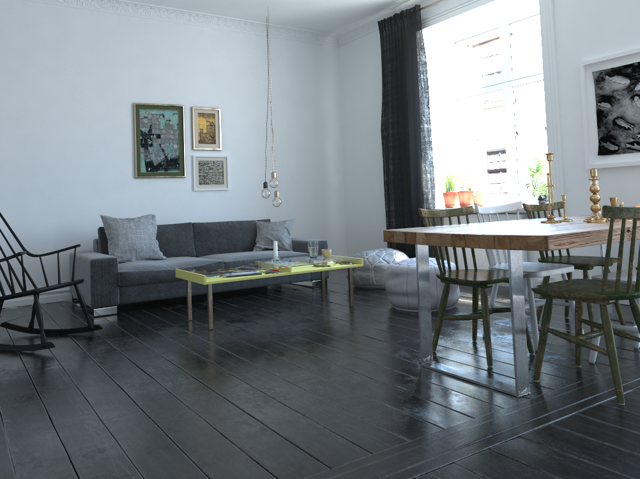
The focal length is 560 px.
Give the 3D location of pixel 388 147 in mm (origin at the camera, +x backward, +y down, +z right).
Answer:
(-6434, -1070, 788)

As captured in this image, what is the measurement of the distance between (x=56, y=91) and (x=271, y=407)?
14.6 feet

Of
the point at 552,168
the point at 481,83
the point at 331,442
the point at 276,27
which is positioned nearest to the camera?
the point at 331,442

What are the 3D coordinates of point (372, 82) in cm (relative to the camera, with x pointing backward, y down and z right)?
(-682, -195, 66)

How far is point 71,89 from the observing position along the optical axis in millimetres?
5598

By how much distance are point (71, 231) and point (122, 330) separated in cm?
196

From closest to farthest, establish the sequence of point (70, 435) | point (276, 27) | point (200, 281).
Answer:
point (70, 435) < point (200, 281) < point (276, 27)

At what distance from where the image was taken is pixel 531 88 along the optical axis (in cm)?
551

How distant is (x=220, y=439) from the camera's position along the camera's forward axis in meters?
2.23

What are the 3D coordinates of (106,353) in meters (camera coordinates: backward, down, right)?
(-3.58, 0.70, -1.32)

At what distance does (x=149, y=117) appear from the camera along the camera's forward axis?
6.04 meters

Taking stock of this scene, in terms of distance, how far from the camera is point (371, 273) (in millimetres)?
5609

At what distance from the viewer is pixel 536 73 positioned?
543 centimetres

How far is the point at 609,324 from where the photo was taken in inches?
97.0

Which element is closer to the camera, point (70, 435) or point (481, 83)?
point (70, 435)

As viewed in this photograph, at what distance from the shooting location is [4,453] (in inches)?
86.0

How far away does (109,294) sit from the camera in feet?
15.7

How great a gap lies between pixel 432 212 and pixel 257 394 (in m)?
1.45

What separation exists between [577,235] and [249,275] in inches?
98.5

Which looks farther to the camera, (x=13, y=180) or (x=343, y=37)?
(x=343, y=37)

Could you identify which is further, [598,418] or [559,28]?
[559,28]

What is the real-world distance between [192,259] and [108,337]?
1.49 metres

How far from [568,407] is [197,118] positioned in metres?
5.05
